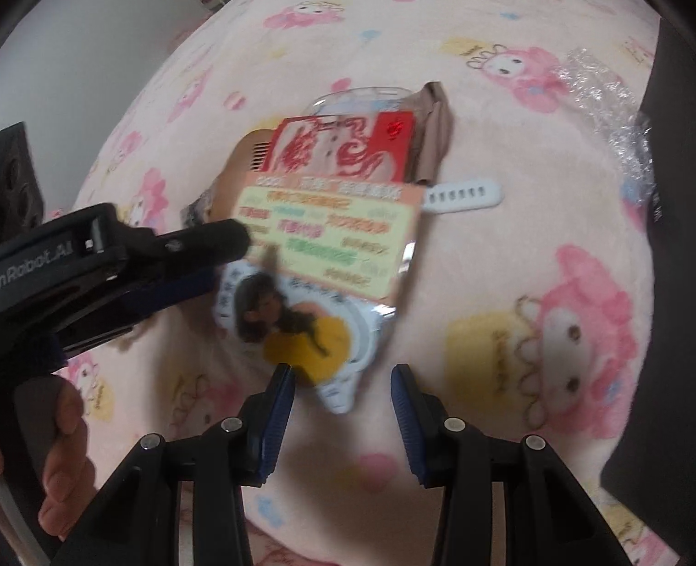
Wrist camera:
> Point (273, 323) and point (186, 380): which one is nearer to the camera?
Point (273, 323)
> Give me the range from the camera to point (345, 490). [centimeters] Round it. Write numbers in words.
Eleven centimetres
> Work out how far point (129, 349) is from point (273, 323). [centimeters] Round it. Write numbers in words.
Seventeen centimetres
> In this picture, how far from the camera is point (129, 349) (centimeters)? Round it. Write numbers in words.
Eighteen centimetres
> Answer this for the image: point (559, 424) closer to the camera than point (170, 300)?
Yes
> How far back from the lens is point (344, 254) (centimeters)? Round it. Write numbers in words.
Twelve centimetres
